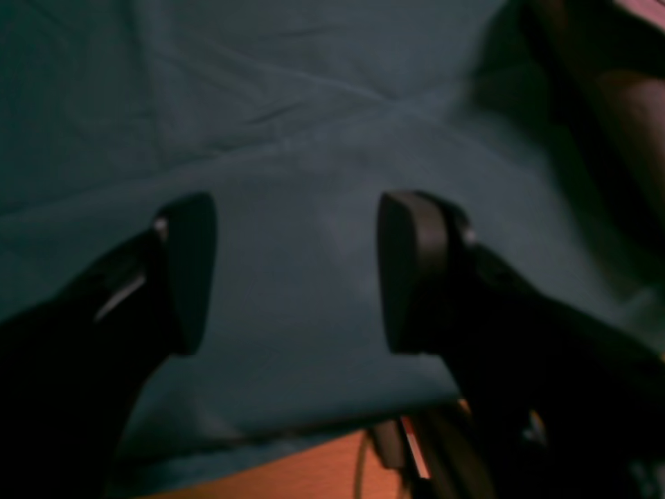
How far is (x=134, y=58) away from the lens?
0.23 metres

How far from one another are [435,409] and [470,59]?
19.1 centimetres

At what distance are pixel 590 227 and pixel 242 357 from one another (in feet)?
0.65

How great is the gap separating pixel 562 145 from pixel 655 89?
0.139 feet

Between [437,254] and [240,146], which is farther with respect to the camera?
[240,146]

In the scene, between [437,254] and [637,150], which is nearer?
[437,254]

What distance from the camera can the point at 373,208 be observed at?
0.696 ft

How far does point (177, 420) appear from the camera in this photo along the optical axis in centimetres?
21.5

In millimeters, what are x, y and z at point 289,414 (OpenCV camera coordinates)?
(-25, 92, 208)

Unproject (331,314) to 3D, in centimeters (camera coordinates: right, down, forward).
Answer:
(-0.1, 3.6, 20.9)

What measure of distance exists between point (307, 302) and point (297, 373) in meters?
0.04

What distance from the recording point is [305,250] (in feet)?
0.70

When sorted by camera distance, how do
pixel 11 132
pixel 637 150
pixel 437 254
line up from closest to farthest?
1. pixel 437 254
2. pixel 637 150
3. pixel 11 132

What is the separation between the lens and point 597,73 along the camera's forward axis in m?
0.19

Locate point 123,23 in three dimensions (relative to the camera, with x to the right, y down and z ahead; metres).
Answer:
(-0.137, -0.148, 0.238)

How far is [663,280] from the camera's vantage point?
0.19 m

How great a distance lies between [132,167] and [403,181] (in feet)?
0.55

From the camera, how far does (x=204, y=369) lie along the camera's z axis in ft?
0.71

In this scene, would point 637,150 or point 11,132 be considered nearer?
point 637,150

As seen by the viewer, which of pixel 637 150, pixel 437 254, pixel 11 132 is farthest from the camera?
pixel 11 132

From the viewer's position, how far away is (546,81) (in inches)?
8.18

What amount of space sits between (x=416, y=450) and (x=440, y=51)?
218 mm

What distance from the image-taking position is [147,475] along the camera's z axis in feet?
0.70
